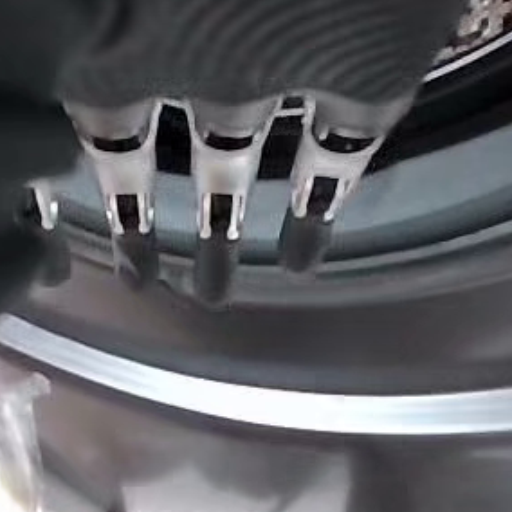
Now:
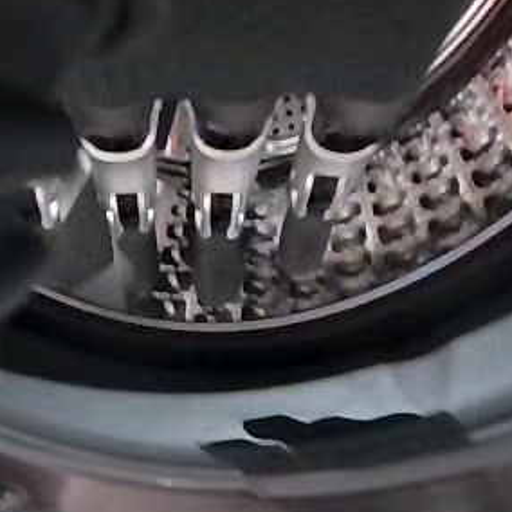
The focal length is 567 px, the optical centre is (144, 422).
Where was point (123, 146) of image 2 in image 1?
on the gripper
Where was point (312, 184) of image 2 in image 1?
on the gripper
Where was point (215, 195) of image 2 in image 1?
on the gripper
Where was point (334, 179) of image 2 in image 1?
on the gripper
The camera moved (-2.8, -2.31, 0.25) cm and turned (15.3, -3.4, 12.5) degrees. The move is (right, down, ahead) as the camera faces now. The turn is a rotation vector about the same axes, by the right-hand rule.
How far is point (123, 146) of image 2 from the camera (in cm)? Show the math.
In image 1: it moves with the camera, so can't triangulate
Depth by eye ≈ 13.0 cm
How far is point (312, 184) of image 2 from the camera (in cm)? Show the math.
In image 1: it moves with the camera, so can't triangulate
Depth by eye ≈ 13.5 cm
